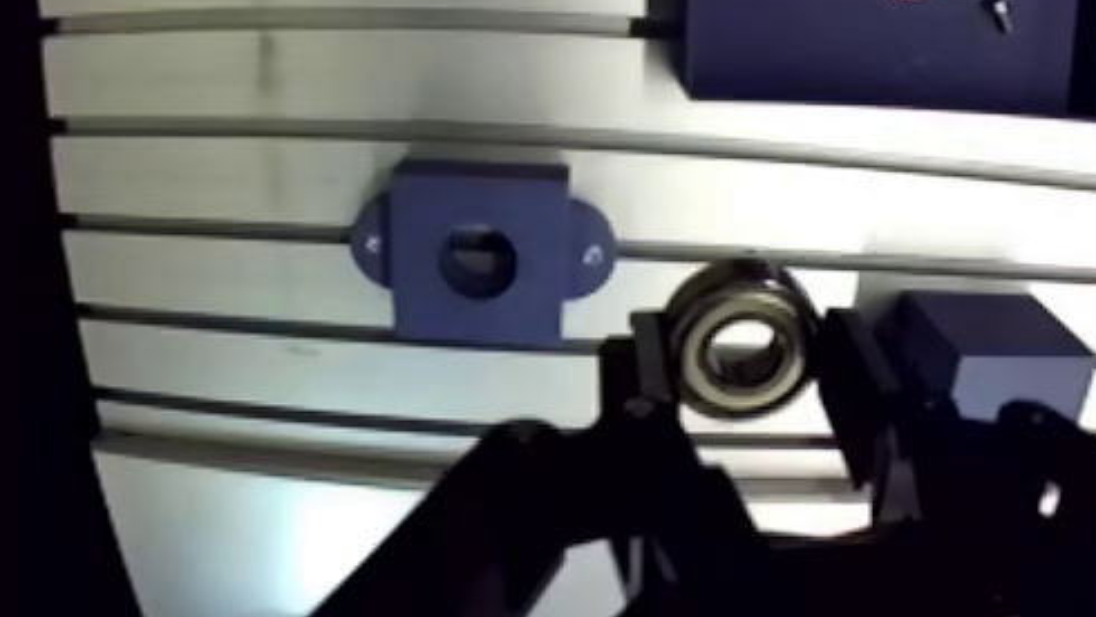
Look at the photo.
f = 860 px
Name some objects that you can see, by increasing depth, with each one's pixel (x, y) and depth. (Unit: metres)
1. dark blue block: [980, 352]; 0.336 m
2. dark blue block: [475, 253]; 0.374 m

